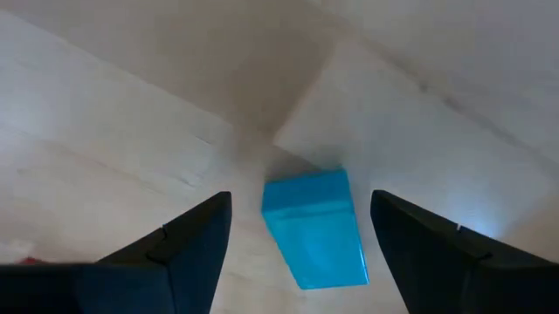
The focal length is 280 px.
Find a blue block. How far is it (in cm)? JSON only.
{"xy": [307, 203], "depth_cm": 10.4}
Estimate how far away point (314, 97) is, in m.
0.10
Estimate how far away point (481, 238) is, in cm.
6.7
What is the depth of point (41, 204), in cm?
14.1
